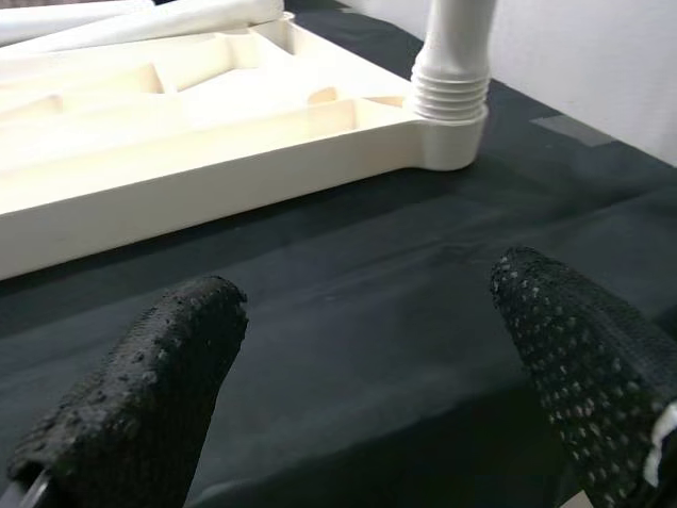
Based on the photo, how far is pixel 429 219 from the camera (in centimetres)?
25.7

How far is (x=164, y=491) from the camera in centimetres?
6.5

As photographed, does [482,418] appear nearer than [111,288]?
Yes

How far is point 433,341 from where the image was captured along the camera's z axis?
0.188m

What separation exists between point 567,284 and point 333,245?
164 mm

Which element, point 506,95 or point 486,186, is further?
point 506,95

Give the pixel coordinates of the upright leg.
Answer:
[455,62]

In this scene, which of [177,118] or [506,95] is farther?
[506,95]

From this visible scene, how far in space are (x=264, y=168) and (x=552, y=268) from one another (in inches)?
7.39

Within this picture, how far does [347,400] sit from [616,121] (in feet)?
1.235

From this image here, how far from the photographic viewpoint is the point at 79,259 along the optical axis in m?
0.230

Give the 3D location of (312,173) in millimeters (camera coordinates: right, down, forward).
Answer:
(-16, -49, 265)

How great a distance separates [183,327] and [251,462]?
0.097m

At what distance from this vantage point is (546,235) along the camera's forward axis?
0.798ft

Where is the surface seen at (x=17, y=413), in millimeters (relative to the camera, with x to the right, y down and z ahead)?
(-119, 59, 161)

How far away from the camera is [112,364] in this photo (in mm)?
64

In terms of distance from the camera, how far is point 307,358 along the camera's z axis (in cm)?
18.0

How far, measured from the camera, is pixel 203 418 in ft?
0.257
